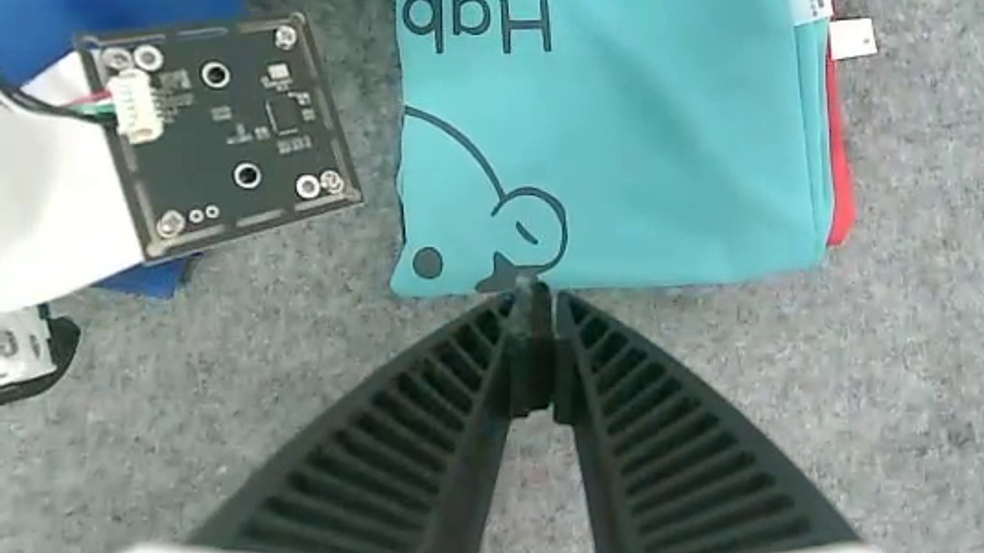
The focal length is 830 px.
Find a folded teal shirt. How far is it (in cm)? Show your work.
Position in the image: (607, 83)
Opposite edges: (397, 30), (869, 24)
Apparent size = sqrt((869 - 397)^2 + (30 - 24)^2) = 472 px
Real size ≈ 16.9 cm
Distance from the camera = focal length * real size / apparent size = 830 * 16.9 / 472 = 29.7 cm
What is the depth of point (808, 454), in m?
0.324
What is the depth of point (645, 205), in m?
0.276
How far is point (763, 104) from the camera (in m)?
0.273
